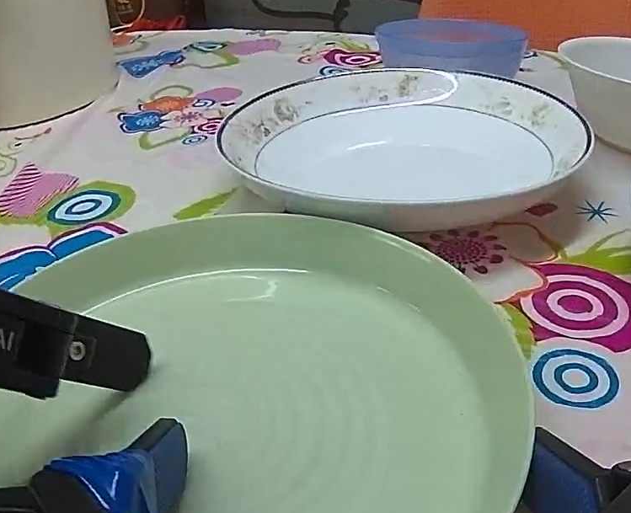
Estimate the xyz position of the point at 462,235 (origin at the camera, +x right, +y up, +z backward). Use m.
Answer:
(0.060, 0.009, -0.254)

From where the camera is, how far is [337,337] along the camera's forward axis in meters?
0.18

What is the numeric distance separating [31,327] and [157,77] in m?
0.40

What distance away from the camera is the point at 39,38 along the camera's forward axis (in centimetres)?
41.0

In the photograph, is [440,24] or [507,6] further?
[507,6]

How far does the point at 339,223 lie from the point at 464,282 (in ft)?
0.15

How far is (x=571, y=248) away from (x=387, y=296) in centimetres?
10.0

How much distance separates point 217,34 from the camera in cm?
62.2

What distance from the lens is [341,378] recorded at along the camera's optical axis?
0.538ft

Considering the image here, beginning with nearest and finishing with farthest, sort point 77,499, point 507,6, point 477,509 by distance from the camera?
point 77,499, point 477,509, point 507,6

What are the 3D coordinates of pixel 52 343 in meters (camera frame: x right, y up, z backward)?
(-0.062, -0.020, -0.137)

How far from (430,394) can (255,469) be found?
0.05 meters

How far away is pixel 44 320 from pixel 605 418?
0.494 feet

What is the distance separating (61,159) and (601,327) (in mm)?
316

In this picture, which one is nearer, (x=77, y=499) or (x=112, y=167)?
(x=77, y=499)

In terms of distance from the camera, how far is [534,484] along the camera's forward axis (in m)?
0.12

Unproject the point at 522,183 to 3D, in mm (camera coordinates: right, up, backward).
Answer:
(94, 34, -275)

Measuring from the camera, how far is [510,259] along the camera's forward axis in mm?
237

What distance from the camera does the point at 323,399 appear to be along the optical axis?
0.522 ft

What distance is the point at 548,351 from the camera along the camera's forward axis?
190 mm

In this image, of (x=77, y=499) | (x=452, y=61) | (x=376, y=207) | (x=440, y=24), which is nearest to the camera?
(x=77, y=499)

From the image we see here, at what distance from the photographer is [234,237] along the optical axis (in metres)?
0.20

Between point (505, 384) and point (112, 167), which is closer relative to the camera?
point (505, 384)
